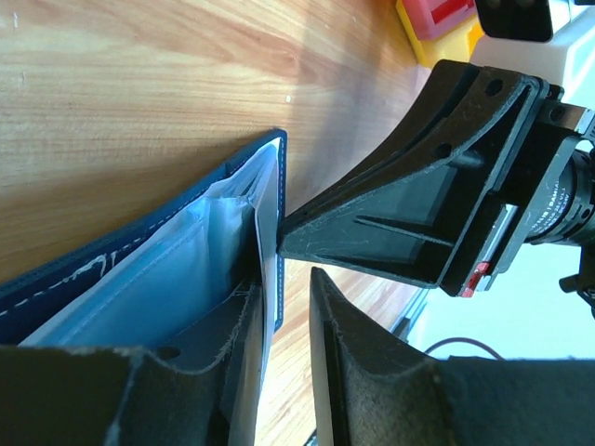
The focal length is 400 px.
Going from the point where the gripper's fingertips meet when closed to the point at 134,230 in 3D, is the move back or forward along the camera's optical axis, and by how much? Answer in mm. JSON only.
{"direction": "back", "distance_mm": 37}

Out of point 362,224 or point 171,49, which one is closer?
point 171,49

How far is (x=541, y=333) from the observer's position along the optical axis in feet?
2.187

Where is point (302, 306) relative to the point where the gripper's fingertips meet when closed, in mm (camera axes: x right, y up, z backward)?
(7, -31, -92)

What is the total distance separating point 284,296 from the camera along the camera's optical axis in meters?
0.216

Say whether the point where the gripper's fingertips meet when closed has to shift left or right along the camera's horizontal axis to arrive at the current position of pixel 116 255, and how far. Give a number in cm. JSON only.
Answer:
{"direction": "left", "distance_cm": 4.5}

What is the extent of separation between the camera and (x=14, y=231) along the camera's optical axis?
0.086 metres

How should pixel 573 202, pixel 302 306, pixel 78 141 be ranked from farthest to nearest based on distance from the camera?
pixel 302 306
pixel 573 202
pixel 78 141

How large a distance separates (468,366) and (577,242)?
0.241 metres

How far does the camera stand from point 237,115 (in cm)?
14.6

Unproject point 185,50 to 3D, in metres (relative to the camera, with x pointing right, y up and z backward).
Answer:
(-0.033, 0.050, -0.117)

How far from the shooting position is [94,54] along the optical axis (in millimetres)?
93

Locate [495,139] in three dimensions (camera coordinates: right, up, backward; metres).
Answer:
(0.083, 0.035, -0.169)

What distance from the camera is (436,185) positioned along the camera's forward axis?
0.598ft

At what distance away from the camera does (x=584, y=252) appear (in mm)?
251

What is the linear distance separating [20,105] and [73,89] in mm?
12

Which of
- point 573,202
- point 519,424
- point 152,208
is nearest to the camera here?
point 519,424

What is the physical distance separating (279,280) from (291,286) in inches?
1.27

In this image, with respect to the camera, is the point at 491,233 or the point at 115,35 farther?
the point at 491,233

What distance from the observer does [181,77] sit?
118 mm

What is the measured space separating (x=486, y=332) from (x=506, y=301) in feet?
0.223

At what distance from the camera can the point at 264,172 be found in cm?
15.4

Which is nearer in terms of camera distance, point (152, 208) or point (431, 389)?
point (431, 389)

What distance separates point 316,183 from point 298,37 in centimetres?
7.5

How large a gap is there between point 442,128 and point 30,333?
0.534 feet

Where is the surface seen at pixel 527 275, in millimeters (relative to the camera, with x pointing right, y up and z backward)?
(379, -87, -664)

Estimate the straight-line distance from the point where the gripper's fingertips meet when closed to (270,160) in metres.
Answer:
0.045
